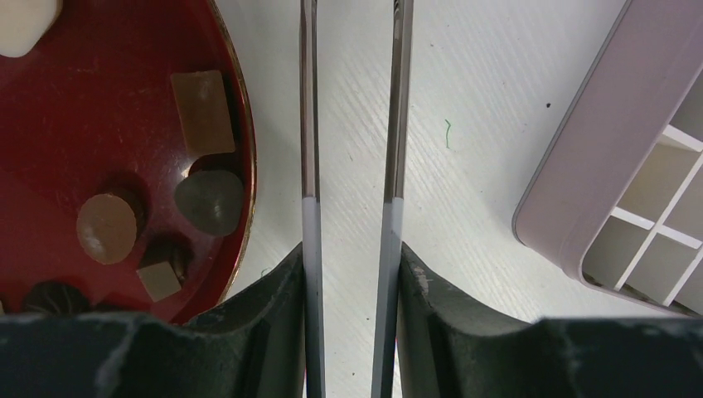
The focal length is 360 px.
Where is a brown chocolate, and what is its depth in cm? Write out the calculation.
Location: (198, 87)
Endpoints: (195, 72), (211, 153)
Size in pixels = sqrt((211 - 195)^2 + (153 - 72)^2) = 83 px
Real size: about 3.5 cm
Distance from the camera = focal length * real size / size in pixels = 360 * 3.5 / 83 = 15.2 cm
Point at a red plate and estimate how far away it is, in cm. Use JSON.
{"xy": [91, 124], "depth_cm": 16.2}
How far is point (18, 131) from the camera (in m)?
0.16
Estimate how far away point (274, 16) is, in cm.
16.6
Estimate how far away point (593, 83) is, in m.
0.21
